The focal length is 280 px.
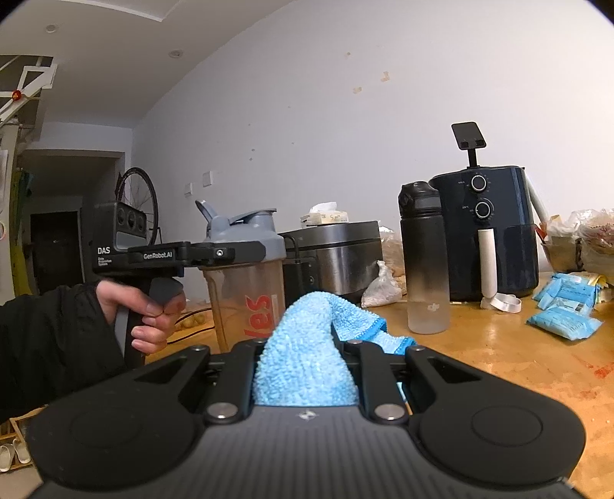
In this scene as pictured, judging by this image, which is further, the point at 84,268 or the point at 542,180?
the point at 84,268

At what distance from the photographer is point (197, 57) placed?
1.626 metres

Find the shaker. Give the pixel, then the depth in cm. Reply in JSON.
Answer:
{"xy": [246, 276], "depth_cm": 26.5}

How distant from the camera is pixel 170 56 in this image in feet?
5.049

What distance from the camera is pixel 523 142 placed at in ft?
2.426

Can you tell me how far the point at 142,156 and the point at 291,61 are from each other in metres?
1.797

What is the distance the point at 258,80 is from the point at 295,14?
1.599ft

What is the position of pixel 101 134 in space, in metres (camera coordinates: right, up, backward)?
(-2.079, 1.279, -2.170)

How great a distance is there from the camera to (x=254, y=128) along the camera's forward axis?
144.3 cm

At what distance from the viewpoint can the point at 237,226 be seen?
28.5 cm

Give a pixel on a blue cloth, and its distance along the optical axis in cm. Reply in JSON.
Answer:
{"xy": [307, 346], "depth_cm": 8.8}

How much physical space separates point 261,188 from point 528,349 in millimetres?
1374

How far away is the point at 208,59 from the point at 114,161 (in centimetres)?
163.8

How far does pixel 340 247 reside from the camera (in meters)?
0.673

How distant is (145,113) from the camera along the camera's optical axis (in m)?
2.217

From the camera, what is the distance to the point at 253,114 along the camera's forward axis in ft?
4.723

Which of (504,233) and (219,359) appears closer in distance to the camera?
(219,359)

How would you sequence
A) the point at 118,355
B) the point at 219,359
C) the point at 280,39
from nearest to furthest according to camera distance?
the point at 219,359 < the point at 118,355 < the point at 280,39

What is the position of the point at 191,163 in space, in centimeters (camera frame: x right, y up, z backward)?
(-78.6, 66.7, -180.1)
